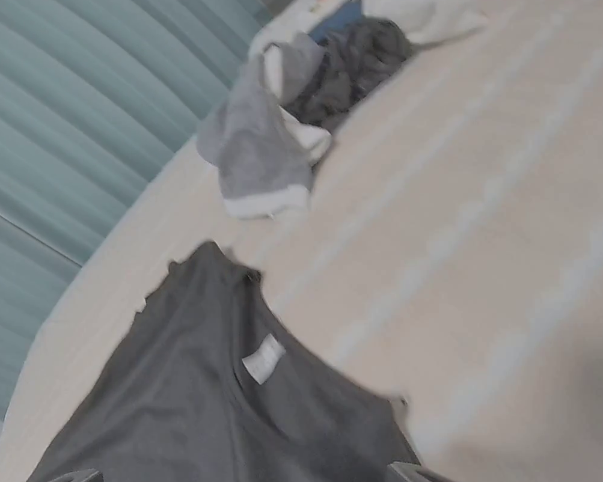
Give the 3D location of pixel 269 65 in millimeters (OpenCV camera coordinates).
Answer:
(-29, -204, 350)

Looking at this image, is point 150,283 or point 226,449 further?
point 150,283

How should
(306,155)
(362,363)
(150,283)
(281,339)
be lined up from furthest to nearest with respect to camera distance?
(150,283) → (306,155) → (281,339) → (362,363)

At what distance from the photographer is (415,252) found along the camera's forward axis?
0.689ft

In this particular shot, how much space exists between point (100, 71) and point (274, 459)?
5.348 feet

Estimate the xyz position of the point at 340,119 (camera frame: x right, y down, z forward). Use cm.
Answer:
(5.2, -15.3, 40.1)

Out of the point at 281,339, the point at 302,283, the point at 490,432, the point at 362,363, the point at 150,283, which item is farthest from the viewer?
the point at 150,283

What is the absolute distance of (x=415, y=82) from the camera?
0.366m

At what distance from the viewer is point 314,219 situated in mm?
304

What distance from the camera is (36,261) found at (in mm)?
1270

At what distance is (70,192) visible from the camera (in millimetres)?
1272

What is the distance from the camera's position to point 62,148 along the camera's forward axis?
1199 mm

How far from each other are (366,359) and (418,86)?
1.052 feet

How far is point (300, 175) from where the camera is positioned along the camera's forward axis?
0.336 m

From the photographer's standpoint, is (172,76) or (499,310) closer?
(499,310)

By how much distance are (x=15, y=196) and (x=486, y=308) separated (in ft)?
5.848

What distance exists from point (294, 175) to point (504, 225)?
20.9 cm

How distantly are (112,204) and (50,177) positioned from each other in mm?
338

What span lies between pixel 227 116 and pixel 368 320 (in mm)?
316

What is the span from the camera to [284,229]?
1.059 ft

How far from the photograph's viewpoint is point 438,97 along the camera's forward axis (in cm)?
31.6

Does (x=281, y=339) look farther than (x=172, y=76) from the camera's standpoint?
No

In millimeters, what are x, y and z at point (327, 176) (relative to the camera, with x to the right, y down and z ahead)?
(29, -68, 341)
